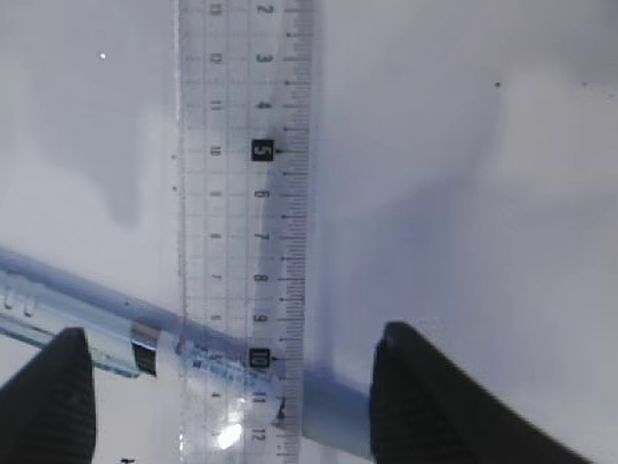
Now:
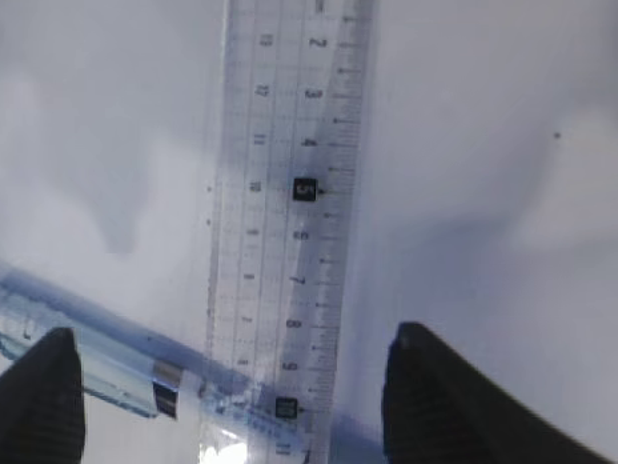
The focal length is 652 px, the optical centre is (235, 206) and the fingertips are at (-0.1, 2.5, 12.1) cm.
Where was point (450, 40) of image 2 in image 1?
out of view
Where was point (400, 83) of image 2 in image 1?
[347, 43]
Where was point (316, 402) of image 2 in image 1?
[287, 350]
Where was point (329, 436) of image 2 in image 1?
[302, 382]
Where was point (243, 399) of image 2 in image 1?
[218, 353]
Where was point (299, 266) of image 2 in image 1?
[263, 223]
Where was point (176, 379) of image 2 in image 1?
[154, 339]
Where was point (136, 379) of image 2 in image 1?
[116, 341]
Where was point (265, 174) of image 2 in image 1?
[224, 138]
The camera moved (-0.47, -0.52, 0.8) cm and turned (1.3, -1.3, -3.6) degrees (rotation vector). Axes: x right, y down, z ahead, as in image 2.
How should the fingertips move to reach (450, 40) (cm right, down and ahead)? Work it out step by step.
In image 1: out of view, so can't triangulate
Depth ≈ 13.2 cm
Right of the camera = (x − centre x) × depth ÷ focal length = (450 − 235) × 13.2 ÷ 652 = 4.4 cm
Down from the camera = (y − centre y) × depth ÷ focal length = (40 − 206) × 13.2 ÷ 652 = -3.4 cm
From the fingertips = (right, down, depth) − fingertips = (4.4, -3.4, 13.2) − (-0.1, 2.5, 12.1) = (4.5, -5.9, 1.1) cm
Would closing now pinch that exact spot? no
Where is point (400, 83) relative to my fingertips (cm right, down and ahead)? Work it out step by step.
In image 1: (347, 43)
Lens distortion: small
Without the rotation = (347, 43) rotated by (-1.3, 1.3, 3.6) degrees = (371, 66)
Shift in x = 371 − 400 = -29 px
Pixels from centre = 371 − 235 = 136 px
Depth = (focal length × move right − pixels from centre × move ahead) ÷ shift = (652 × (-0.47) − 136 × 0.8) ÷ (-29) = (-306.44 − 108.8) ÷ (-29) = -415.24 ÷ (-29) = 14.3 cm
Right of the camera = (x − centre x) × depth ÷ focal length = (400 − 235) × 14.3 ÷ 652 = 3.6 cm
Down from the camera = (y − centre y) × depth ÷ focal length = (83 − 206) × 14.3 ÷ 652 = -2.7 cm
From the fingertips = (right, down, depth) − fingertips = (3.6, -2.7, 14.3) − (-0.1, 2.5, 12.1) = (3.7, -5.2, 2.2) cm
Would closing now pinch that exact spot? no
